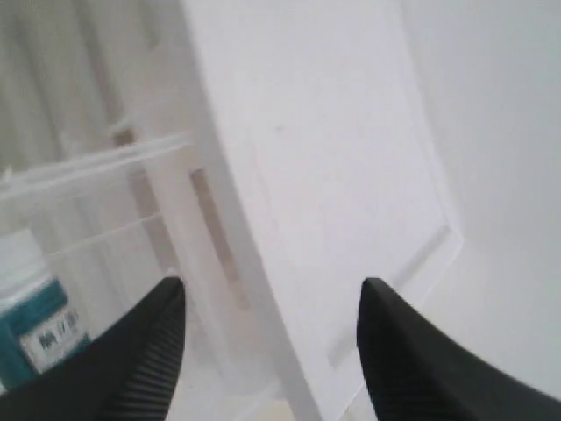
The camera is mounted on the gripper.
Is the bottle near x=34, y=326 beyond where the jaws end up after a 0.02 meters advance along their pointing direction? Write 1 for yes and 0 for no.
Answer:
1
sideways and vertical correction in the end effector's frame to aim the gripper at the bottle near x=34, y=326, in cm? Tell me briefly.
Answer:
Move 9.7 centimeters left and 4.0 centimeters down.
